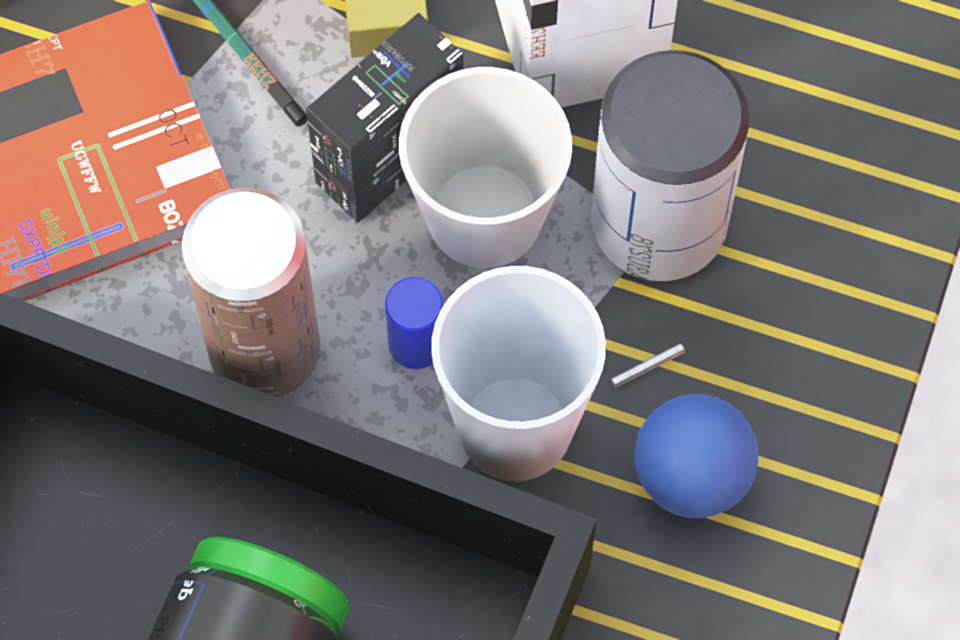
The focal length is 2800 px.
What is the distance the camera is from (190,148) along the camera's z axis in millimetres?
1348

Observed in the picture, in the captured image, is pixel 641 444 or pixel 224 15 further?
pixel 224 15

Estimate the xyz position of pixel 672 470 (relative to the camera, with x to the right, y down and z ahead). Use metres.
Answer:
(0.086, 0.068, 1.256)

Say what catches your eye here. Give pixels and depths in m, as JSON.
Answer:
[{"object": "can", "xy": [253, 290], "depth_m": 1.198}]

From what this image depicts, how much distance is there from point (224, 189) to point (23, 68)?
0.390ft

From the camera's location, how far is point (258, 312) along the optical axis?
3.983ft

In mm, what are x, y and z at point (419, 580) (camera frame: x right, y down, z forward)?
(-28, 120, 1286)

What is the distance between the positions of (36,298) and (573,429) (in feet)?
0.90

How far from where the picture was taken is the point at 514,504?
1.22 metres

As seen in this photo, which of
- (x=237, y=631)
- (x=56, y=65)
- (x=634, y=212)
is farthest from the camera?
(x=56, y=65)

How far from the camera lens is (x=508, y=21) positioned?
1.36 metres

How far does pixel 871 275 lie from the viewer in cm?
134.5

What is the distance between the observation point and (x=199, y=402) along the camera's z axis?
124.4 cm

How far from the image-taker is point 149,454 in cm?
130.8

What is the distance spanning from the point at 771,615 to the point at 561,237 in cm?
21.0

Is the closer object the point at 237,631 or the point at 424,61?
the point at 237,631

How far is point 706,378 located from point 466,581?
0.15 meters

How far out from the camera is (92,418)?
1.31 metres
